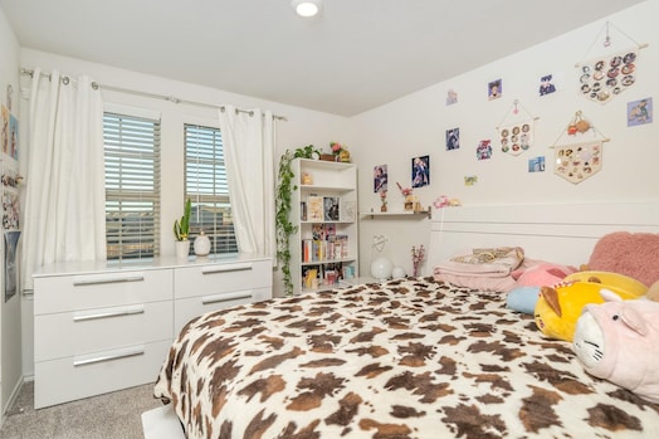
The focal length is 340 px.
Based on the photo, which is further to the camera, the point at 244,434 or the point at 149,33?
the point at 149,33

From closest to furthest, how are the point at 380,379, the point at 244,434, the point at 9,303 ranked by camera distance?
the point at 244,434 → the point at 380,379 → the point at 9,303

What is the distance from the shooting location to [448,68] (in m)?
2.88

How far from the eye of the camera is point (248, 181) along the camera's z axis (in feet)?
10.9

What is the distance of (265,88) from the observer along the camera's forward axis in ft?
10.7

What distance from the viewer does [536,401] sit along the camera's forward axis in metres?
0.85

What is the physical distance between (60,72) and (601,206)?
383 centimetres

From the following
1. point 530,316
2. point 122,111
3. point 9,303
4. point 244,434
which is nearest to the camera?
point 244,434

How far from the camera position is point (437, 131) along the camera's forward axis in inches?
125

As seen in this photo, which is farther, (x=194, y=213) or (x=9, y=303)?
(x=194, y=213)

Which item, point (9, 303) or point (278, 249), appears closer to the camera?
point (9, 303)

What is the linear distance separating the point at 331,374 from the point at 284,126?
3.14 m

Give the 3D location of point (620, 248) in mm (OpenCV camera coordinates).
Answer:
(1491, 151, 1776)

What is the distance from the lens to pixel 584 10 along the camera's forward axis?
213 centimetres

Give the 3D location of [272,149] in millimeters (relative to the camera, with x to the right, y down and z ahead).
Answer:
(-588, -715, 3494)

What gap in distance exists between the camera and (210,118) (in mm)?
3257

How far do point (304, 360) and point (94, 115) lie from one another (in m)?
2.67

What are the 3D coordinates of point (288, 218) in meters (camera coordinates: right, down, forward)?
(-0.44, -0.01, 3.61)

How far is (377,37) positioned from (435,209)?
1.50 meters

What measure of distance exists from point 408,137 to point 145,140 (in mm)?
2448

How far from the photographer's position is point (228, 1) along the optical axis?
6.55ft

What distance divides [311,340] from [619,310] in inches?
38.8

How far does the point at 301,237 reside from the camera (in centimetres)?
363
